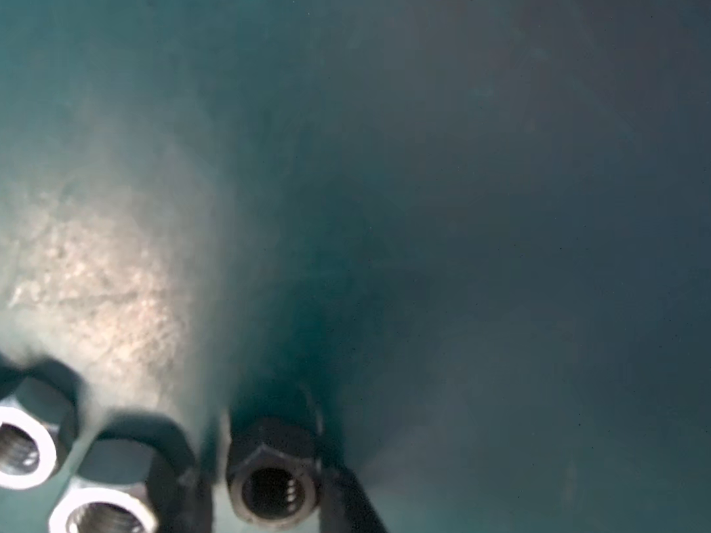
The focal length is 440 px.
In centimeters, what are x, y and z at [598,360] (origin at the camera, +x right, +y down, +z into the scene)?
(4.6, 1.7, 10.0)

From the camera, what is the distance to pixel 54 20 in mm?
63

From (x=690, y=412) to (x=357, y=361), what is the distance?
2.67 inches

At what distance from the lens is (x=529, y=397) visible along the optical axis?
0.328 ft

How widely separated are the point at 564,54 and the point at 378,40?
30 millimetres

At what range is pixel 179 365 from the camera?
0.085 metres

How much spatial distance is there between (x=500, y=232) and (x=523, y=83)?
0.024m

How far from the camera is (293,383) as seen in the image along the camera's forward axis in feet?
0.296

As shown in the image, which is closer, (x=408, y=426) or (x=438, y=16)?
(x=438, y=16)

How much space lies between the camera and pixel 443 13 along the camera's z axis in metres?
0.075

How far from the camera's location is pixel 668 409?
0.347ft

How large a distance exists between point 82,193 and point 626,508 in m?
0.129

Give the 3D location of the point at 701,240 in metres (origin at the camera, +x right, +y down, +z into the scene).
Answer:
(0.060, -0.004, 0.095)

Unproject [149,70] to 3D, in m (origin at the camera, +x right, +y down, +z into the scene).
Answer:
(-0.035, -0.031, 0.068)

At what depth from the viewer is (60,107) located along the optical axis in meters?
0.067

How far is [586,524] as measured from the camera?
11.2cm

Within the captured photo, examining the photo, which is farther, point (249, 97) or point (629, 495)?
point (629, 495)

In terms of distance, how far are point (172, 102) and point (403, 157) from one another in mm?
41

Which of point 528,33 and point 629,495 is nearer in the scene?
point 528,33

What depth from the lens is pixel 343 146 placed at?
7.8 centimetres
